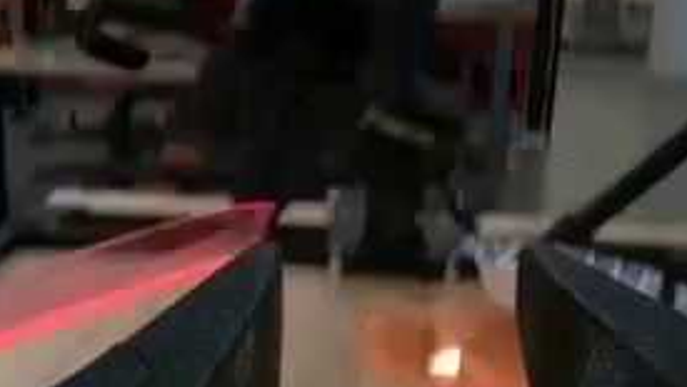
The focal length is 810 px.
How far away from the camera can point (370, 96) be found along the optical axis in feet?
1.22

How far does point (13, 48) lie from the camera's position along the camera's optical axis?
3.18 metres

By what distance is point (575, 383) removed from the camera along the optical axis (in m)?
0.09

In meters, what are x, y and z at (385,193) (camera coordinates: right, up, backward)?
(0.039, 0.001, -0.756)

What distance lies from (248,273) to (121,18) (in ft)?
0.89

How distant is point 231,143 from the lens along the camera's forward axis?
0.37m

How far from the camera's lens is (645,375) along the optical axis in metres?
0.07

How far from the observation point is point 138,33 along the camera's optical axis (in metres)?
0.35

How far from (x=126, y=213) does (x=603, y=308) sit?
82.0cm

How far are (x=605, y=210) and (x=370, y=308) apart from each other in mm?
240

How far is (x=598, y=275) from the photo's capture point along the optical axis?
9.6cm

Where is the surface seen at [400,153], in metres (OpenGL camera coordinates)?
(0.029, 0.021, -0.413)

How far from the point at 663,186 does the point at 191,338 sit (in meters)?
0.90

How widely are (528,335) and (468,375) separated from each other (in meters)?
0.50

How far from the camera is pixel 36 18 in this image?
366.1 cm

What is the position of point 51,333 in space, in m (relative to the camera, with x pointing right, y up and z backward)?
(-0.223, -0.106, -0.621)

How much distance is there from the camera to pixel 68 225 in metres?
0.81
